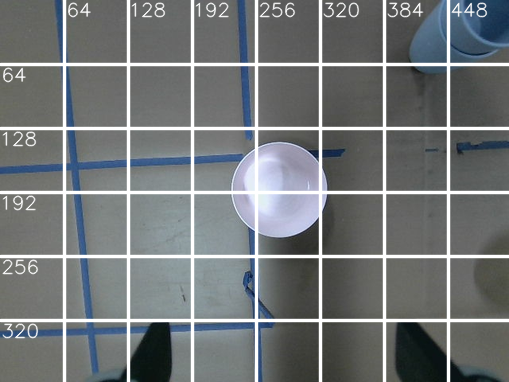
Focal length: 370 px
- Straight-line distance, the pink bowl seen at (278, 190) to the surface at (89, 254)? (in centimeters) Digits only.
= 28.0
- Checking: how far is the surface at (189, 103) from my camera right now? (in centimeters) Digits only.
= 49.0
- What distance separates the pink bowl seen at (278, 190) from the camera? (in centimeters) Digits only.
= 49.8
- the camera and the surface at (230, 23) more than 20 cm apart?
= Yes
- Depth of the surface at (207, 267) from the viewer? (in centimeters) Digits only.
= 51.5
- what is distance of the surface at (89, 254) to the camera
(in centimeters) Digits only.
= 51.6
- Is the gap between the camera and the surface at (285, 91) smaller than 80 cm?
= Yes
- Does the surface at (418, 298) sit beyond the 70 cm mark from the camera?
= No
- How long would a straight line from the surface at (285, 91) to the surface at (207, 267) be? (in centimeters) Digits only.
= 26.2
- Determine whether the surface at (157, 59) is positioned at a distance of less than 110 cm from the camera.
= Yes
